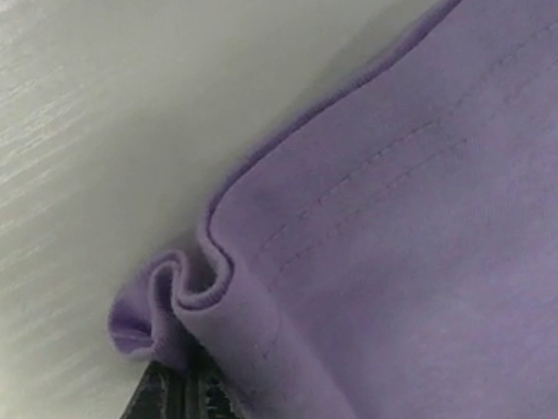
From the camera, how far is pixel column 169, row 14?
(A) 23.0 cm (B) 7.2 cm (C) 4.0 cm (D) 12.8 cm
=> D
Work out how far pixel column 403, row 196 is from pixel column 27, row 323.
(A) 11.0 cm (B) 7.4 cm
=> B
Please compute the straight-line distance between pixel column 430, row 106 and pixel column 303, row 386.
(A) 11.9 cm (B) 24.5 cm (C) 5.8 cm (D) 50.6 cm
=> C
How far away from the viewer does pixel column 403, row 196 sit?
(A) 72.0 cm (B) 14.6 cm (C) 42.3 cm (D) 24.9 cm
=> B
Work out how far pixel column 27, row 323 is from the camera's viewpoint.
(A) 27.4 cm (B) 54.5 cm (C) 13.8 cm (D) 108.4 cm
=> C
